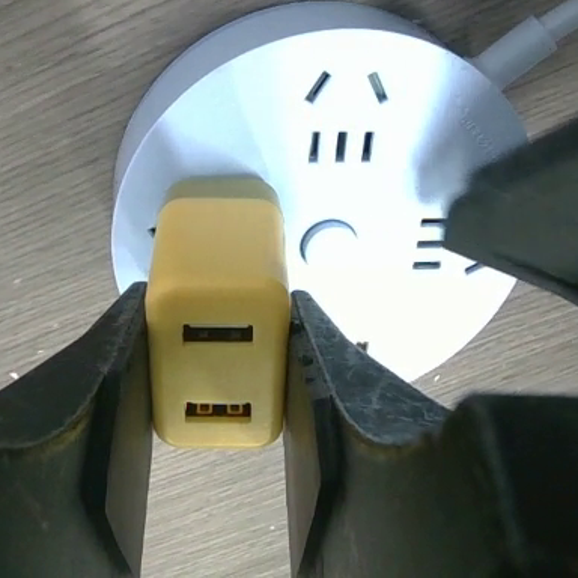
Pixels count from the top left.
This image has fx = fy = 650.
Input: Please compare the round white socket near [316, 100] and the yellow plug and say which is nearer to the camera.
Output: The yellow plug.
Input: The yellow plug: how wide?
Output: 1.0 inches.
